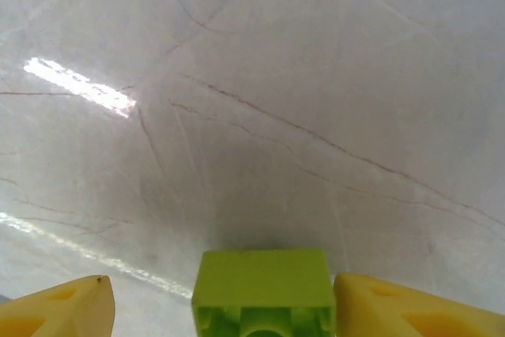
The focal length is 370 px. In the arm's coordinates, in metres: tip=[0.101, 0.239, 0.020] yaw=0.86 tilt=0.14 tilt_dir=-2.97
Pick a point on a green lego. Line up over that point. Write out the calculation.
Green lego: pixel (264, 304)
Where the gripper would land: (221, 293)
Offset right in the picture ≈ 0.010 m
Offset up in the picture ≈ 0.006 m (measured in the arm's xy plane; from this camera angle, the point appears below the landing spot)
Picture right, in the arm's axes = (cos(yaw), sin(yaw)) = (cos(0.86), sin(0.86)) = (0.652, 0.758)
Picture up, in the arm's axes = (-sin(yaw), cos(yaw)) = (-0.758, 0.652)
Move = offset right × picture right + offset up × picture up = 0.010 × (0.652, 0.758) + 0.006 × (-0.758, 0.652) = (0.002, 0.011) m
Goal = tip + move = (0.101, 0.239) + (0.002, 0.011) = (0.103, 0.250) m
Length of the move = √(0.002² + 0.011²) = 0.011 m
Lined up to begin with (within 0.02 m)? 0.011 < 0.02, so yes
